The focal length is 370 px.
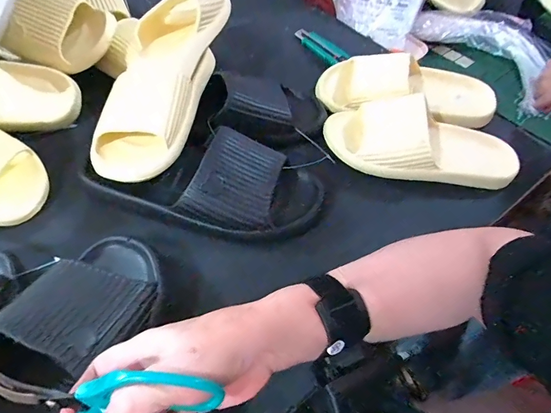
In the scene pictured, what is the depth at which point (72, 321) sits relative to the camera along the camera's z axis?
284mm

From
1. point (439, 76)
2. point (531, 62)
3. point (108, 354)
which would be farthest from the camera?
point (531, 62)

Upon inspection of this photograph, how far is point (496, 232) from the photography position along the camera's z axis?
0.32m

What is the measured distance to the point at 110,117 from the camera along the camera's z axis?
0.42 metres

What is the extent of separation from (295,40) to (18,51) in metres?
0.43

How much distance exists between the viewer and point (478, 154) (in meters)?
0.50

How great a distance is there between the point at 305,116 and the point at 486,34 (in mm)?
645

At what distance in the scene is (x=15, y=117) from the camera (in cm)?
48.9

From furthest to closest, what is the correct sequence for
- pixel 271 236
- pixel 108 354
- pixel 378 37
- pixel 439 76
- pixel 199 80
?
pixel 378 37 → pixel 439 76 → pixel 199 80 → pixel 271 236 → pixel 108 354

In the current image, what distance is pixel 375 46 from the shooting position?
69.7 cm

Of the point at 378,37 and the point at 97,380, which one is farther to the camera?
the point at 378,37

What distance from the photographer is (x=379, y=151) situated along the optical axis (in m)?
0.46

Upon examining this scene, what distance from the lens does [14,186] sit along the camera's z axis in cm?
41.6

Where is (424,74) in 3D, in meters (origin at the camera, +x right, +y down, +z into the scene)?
(0.226, -0.199, 0.565)

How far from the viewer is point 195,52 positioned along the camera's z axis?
46.8 centimetres

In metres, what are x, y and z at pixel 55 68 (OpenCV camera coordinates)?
(-0.299, -0.187, 0.508)

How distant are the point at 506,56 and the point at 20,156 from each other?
978 millimetres

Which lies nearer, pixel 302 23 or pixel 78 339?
pixel 78 339

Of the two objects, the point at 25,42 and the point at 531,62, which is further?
the point at 531,62

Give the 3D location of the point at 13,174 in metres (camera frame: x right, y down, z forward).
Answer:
(-0.297, -0.036, 0.422)

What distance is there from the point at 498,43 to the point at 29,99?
37.54 inches

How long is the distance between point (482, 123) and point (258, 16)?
47.6 centimetres

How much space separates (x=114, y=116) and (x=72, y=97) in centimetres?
12.9
